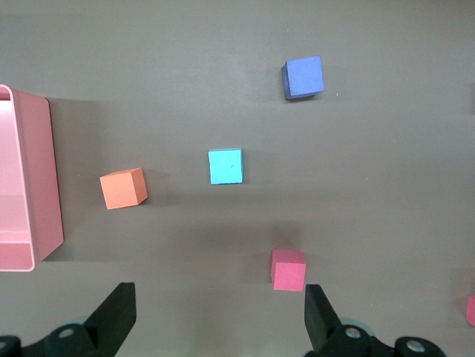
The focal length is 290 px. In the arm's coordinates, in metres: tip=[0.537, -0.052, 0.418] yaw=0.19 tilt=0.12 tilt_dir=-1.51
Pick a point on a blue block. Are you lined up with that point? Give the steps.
Blue block: at (302, 74)
Spot straight below the gripper: (237, 174)
Gap right in the picture ≈ 0.113 m
Gap up in the picture ≈ 0.170 m
Picture right, in the arm's axes = (cos(yaw), sin(yaw)) = (cos(0.19), sin(0.19)) = (0.982, 0.189)
Picture up, in the arm's axes = (-sin(yaw), cos(yaw)) = (-0.189, 0.982)
Move = gap right × picture right + gap up × picture up = 0.113 × (0.982, 0.189) + 0.170 × (-0.189, 0.982) = (0.079, 0.188) m
Goal = tip + move = (0.537, -0.052) + (0.079, 0.188) = (0.616, 0.136) m
Length of the move = √(0.079² + 0.188²) = 0.204 m
Lined up (within 0.02 m)? 0.204 ≥ 0.02, so no
